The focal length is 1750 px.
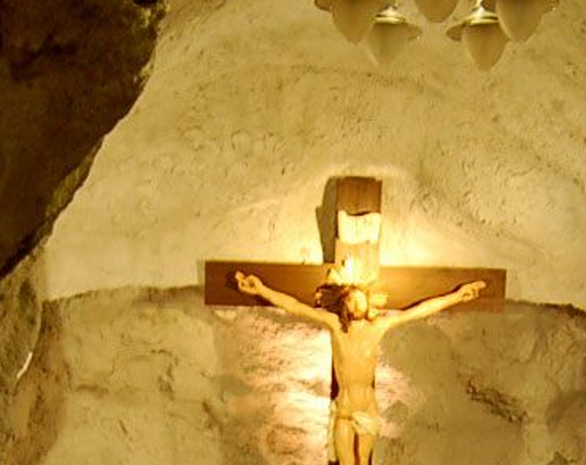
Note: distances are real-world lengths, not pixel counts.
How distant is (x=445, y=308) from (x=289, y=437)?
1654mm

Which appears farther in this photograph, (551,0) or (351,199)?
(351,199)

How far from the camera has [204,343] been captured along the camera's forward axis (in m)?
13.7

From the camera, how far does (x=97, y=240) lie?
13.2m

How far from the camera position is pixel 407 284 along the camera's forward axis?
1308 cm

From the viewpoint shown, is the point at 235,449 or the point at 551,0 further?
the point at 235,449

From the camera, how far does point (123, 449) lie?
43.9ft

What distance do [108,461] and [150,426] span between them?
0.42m

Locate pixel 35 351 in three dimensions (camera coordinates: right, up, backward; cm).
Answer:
(-189, -88, -1303)

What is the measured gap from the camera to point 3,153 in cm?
641

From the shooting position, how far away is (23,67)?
20.6 feet

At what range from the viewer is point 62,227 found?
1308 cm

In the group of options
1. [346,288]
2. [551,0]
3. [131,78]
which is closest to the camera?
[131,78]

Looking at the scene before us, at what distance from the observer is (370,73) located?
44.5 ft

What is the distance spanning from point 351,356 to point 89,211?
224 centimetres

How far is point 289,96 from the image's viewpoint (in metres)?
13.4

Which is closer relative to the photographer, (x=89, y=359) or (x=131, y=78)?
(x=131, y=78)

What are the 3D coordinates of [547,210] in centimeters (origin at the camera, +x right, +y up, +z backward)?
(199, 18, -1366)

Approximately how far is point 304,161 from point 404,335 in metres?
1.60

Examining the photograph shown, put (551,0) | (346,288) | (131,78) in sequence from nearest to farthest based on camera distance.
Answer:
1. (131,78)
2. (551,0)
3. (346,288)

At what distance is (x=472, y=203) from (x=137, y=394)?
3024 millimetres

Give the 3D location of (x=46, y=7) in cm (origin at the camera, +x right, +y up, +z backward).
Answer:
(-85, 78, -620)

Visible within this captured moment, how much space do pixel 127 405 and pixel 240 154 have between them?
2111mm
